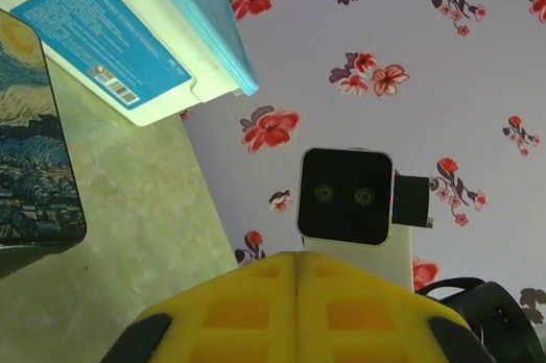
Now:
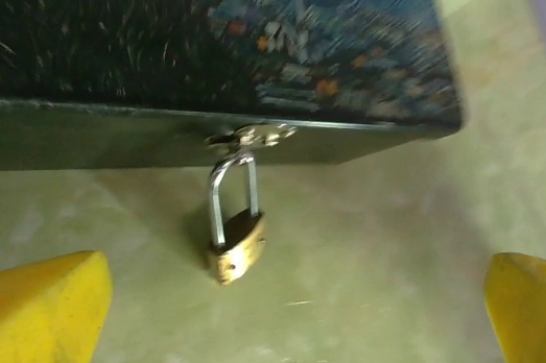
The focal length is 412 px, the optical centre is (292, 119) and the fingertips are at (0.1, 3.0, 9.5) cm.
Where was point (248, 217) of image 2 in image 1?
out of view
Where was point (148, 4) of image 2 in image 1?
out of view
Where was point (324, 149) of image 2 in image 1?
out of view
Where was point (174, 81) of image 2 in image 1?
out of view
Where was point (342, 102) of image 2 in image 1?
out of view
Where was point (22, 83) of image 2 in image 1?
out of view
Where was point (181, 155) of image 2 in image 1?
out of view
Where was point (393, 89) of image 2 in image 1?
[4, 216]
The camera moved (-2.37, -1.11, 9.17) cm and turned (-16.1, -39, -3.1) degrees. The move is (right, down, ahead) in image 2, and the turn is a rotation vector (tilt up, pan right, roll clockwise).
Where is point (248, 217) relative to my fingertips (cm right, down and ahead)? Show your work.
Match in image 1: out of view, so can't triangulate
Estimated depth ≈ 18.8 cm
Right of the camera = (x − centre x) × depth / focal length = (248 − 292) × 18.8 / 412 = -2.0 cm
Down from the camera = (y − centre y) × depth / focal length = (217 − 119) × 18.8 / 412 = 4.5 cm
Offset = (right, down, depth) − fingertips = (-2.0, 4.5, 18.8) − (0.1, 3.0, 9.5) = (-2.1, 1.5, 9.3) cm
Would the fingertips close on that exact spot? no
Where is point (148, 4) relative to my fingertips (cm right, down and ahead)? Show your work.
Match in image 1: out of view, so can't triangulate
Estimated depth ≈ 11.8 cm
Right of the camera = (x − centre x) × depth / focal length = (148 − 292) × 11.8 / 412 = -4.1 cm
Down from the camera = (y − centre y) × depth / focal length = (4 − 119) × 11.8 / 412 = -3.3 cm
Offset = (right, down, depth) − fingertips = (-4.1, -3.3, 11.8) − (0.1, 3.0, 9.5) = (-4.2, -6.3, 2.3) cm
Would the fingertips close on that exact spot? no
